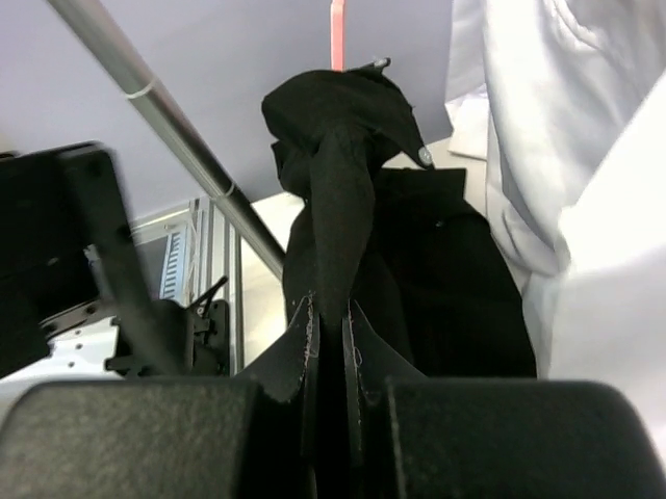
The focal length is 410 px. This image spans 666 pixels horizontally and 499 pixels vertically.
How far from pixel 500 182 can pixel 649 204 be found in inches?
14.76

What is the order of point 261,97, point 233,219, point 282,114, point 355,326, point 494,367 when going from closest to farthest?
point 355,326
point 282,114
point 233,219
point 494,367
point 261,97

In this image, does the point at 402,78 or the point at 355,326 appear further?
the point at 402,78

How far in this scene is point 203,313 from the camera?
1.839ft

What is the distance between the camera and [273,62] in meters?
0.519

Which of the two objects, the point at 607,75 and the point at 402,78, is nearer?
the point at 607,75

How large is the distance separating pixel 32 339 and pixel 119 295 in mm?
56

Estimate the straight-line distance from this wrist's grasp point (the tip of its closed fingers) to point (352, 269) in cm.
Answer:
1.9

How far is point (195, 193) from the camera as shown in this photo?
0.698 metres

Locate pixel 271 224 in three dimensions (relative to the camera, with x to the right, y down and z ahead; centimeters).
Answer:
(-10.1, -4.6, 62.7)

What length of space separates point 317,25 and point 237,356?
423 millimetres

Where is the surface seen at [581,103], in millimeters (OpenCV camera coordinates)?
(148, -91, 245)

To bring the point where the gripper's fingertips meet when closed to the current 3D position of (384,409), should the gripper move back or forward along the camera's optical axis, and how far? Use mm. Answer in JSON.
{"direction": "back", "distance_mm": 109}

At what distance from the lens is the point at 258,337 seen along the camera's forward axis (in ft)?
1.758

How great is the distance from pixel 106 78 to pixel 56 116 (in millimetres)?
100

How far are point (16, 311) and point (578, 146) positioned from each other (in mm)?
331

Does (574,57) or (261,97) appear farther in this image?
(261,97)

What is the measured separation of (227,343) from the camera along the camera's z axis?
20.93 inches

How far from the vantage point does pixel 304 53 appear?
0.515 meters

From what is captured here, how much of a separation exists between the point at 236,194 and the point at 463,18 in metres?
0.370

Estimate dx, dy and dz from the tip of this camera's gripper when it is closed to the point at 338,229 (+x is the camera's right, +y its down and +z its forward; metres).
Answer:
(0.002, -0.028, 0.000)

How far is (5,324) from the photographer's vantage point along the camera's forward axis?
190 mm

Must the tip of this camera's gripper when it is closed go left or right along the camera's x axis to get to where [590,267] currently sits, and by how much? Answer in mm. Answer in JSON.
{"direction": "right", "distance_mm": 89}

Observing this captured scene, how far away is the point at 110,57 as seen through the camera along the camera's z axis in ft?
0.690

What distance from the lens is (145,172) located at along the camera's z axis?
0.643 m

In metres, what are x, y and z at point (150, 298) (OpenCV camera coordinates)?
(-0.091, 0.022, 0.197)

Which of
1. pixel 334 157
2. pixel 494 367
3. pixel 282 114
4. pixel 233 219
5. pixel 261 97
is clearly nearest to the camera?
pixel 334 157
